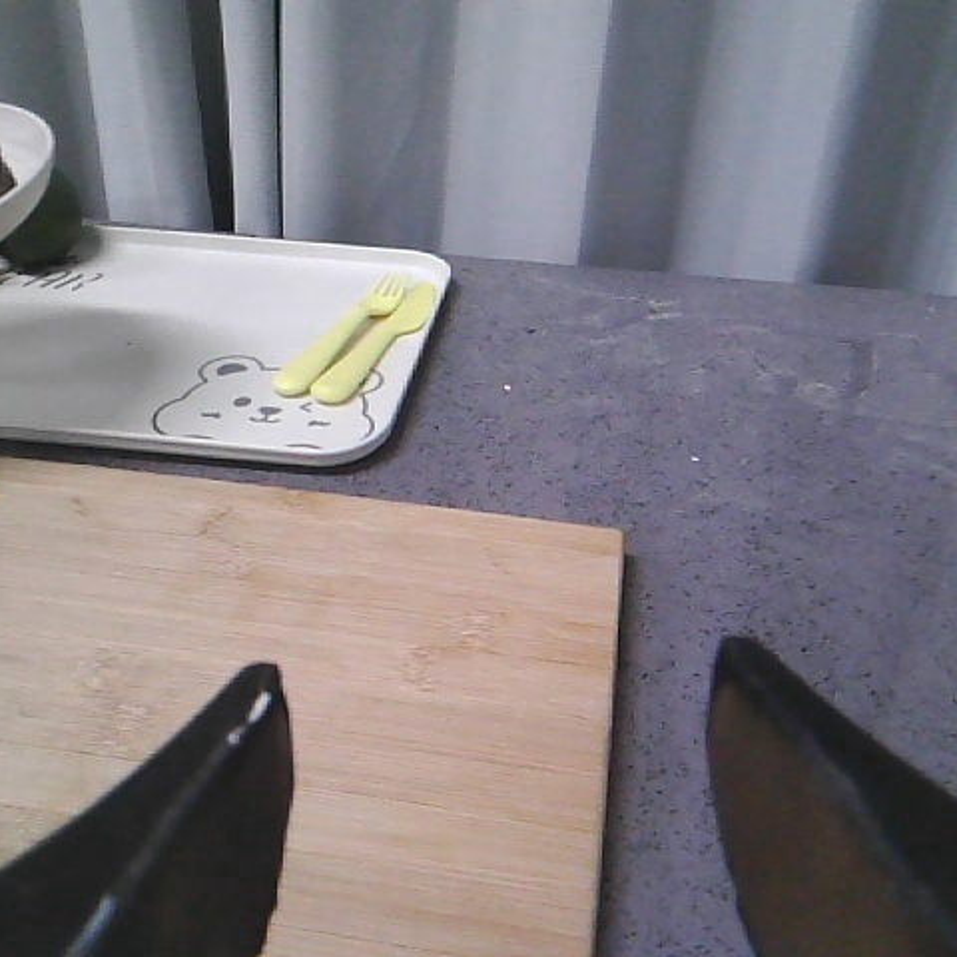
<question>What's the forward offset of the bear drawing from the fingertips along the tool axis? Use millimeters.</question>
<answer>That'd be 409 millimeters.</answer>
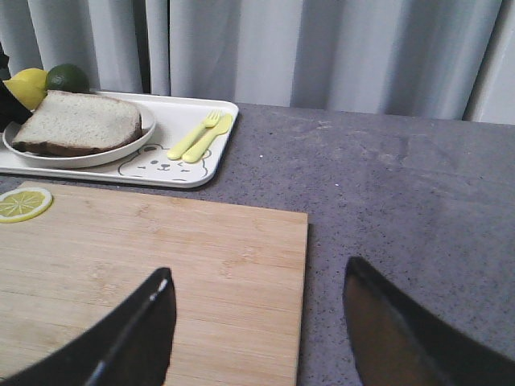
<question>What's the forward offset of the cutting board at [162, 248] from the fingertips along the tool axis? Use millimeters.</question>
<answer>That'd be 227 millimeters.</answer>
